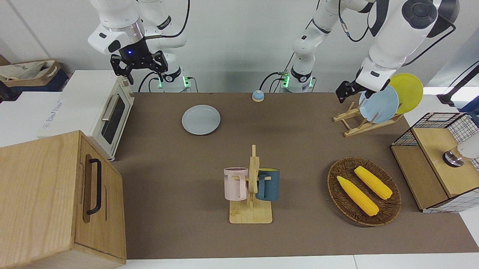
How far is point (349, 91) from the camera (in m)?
0.726
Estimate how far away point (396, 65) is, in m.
0.566
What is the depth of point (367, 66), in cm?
59.4
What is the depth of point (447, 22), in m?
0.525
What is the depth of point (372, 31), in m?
0.573
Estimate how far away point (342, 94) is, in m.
0.721
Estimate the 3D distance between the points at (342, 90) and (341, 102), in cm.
7.7
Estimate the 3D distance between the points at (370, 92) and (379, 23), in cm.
26.7
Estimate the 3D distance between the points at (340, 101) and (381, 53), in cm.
23.2
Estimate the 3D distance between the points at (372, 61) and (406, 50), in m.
0.077
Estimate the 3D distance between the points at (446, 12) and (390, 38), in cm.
14.4
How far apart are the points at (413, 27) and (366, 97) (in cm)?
33.5
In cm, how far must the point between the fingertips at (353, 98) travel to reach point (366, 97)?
4.3
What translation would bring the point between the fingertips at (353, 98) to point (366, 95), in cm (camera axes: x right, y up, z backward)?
4.1, 1.0, 0.7
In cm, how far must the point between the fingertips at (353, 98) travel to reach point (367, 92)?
4.6
